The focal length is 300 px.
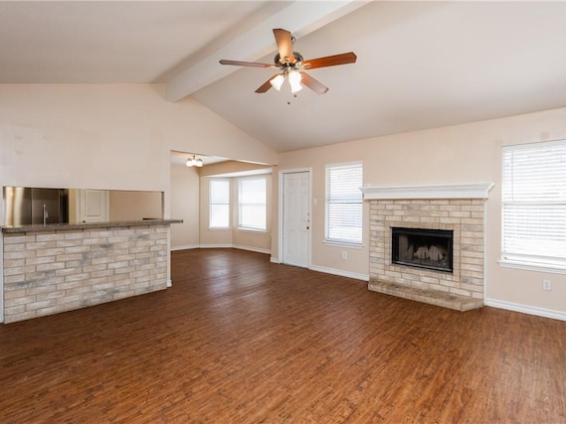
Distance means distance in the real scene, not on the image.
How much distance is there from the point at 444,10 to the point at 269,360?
3.52 metres

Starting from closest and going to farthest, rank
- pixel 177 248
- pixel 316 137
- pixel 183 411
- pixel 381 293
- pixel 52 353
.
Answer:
pixel 183 411 → pixel 52 353 → pixel 381 293 → pixel 316 137 → pixel 177 248

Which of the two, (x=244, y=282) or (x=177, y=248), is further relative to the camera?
(x=177, y=248)

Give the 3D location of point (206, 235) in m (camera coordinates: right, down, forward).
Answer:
(-2.36, 0.74, 9.37)

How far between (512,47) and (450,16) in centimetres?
76

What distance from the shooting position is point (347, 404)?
2056 millimetres

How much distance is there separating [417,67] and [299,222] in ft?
12.8

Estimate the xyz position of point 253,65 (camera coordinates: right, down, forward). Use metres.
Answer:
(-0.26, -1.32, 2.69)

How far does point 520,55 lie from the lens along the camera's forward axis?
291cm

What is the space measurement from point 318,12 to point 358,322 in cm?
322

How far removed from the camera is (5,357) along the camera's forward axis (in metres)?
2.77

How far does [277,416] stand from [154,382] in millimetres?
1027

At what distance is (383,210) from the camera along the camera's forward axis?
16.5 feet

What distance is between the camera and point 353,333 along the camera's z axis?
10.5 feet

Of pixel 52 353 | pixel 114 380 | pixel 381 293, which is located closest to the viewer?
pixel 114 380

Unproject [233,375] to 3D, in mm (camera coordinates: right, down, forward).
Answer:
(-397, 1325, 2427)

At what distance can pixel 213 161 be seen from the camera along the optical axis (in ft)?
27.4

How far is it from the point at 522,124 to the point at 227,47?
3867 mm

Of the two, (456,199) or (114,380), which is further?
(456,199)

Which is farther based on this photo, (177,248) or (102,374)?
(177,248)

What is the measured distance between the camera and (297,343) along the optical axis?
2.98 metres

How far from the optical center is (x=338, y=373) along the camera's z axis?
2.43 meters

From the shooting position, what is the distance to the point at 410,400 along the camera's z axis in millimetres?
2081
